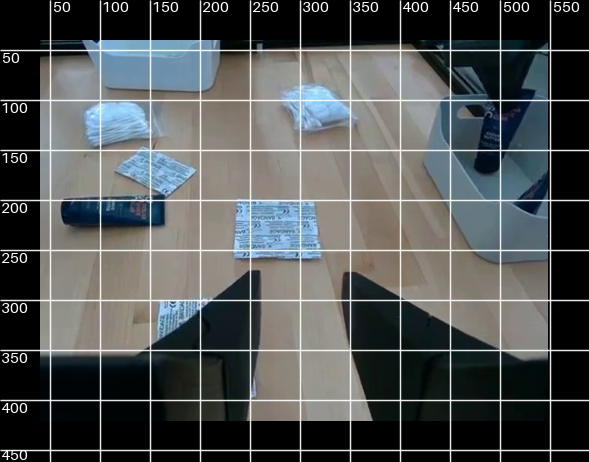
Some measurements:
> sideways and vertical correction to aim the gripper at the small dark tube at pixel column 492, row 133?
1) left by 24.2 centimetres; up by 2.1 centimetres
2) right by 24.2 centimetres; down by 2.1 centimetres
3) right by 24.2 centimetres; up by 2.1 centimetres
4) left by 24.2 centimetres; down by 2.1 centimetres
3
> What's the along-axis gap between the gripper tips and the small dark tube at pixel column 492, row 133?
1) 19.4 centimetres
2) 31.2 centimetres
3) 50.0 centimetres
2
